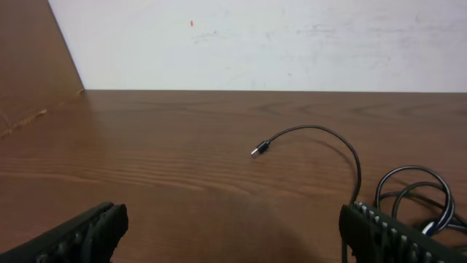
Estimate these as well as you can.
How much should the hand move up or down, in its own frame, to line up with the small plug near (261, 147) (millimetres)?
Down: 121 mm
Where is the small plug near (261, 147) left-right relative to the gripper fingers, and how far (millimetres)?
Right: 43 mm
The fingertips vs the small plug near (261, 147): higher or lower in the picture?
Lower
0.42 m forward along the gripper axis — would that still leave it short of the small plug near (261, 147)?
Nope
